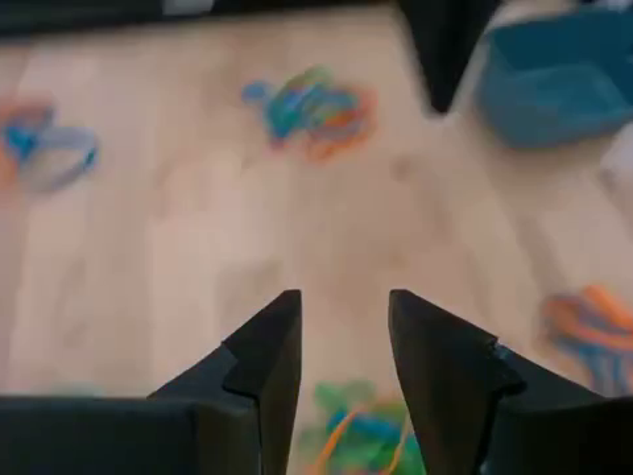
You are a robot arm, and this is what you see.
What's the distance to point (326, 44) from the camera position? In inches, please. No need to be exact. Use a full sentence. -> Point (326, 44) sits 17 inches from the camera.
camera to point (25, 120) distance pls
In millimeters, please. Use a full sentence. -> The camera sees point (25, 120) at a depth of 377 millimeters.
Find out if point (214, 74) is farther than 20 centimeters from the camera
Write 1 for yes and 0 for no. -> 1
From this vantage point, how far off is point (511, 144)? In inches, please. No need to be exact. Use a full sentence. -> The depth of point (511, 144) is 15 inches.
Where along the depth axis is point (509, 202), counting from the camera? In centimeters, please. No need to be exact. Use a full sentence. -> Point (509, 202) has a depth from the camera of 35 centimeters.
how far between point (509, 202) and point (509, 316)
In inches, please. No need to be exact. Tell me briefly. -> Straight-line distance, point (509, 202) to point (509, 316): 4 inches.
